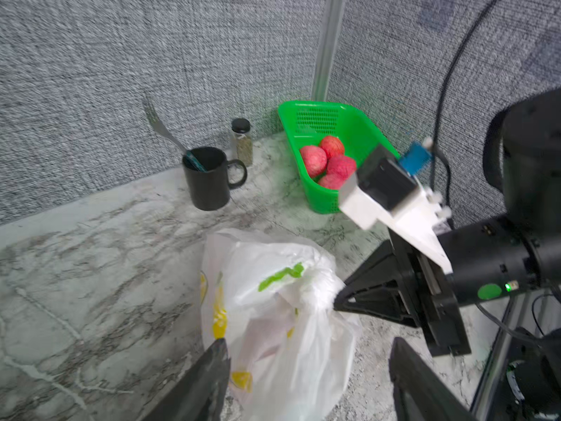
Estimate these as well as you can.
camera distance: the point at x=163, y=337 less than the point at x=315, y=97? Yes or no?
yes

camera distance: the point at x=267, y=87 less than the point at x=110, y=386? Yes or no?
no

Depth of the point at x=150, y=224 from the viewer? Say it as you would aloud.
four hundred seventy millimetres

